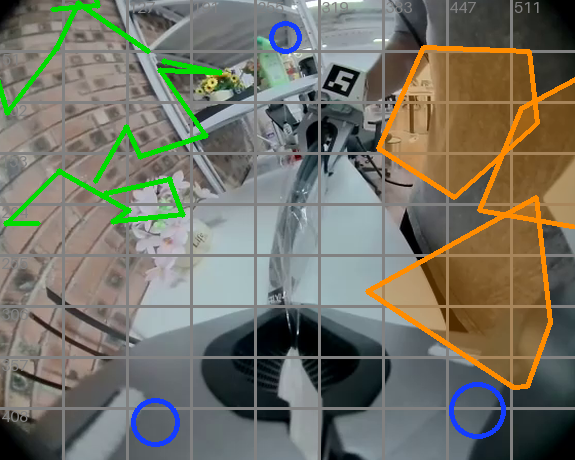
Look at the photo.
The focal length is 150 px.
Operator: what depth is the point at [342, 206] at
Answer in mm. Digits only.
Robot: 309
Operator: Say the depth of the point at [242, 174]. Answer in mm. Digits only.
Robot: 1037
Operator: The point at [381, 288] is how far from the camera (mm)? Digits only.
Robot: 181
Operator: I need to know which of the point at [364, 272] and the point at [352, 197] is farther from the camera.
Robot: point at [352, 197]
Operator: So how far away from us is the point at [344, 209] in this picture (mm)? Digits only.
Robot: 304
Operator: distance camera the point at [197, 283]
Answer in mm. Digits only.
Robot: 288
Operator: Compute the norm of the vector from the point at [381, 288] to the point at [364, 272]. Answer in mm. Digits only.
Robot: 33
